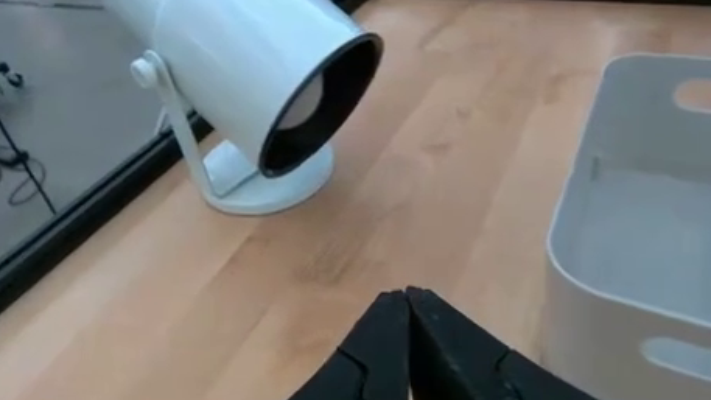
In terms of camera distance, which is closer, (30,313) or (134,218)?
(30,313)

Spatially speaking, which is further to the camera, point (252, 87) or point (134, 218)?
point (134, 218)

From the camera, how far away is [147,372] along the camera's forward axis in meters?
0.270

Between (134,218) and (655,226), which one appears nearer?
(655,226)

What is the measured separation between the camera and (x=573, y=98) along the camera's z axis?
0.422 meters

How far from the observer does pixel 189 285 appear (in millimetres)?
315

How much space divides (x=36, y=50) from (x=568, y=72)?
3.468m

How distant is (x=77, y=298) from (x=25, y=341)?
1.45 inches

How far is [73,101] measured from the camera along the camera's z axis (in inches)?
95.91

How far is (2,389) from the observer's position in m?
0.273

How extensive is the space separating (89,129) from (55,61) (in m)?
1.022

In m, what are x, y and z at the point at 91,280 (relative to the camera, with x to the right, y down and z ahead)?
(-0.175, 0.054, 0.331)

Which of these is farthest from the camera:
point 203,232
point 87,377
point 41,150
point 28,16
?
point 28,16

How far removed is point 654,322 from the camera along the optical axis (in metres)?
0.167

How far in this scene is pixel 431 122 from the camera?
1.383ft

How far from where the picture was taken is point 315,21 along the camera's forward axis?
0.279 meters

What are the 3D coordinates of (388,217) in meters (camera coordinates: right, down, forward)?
(0.022, 0.012, 0.340)

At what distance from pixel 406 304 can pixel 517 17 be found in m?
0.544

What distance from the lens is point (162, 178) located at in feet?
1.351

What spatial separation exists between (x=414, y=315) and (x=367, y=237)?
0.238 meters

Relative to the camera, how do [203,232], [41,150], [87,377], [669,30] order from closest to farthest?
[87,377]
[203,232]
[669,30]
[41,150]

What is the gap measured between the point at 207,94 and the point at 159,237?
12.1cm

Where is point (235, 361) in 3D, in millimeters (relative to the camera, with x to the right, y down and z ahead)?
(-64, 87, 268)
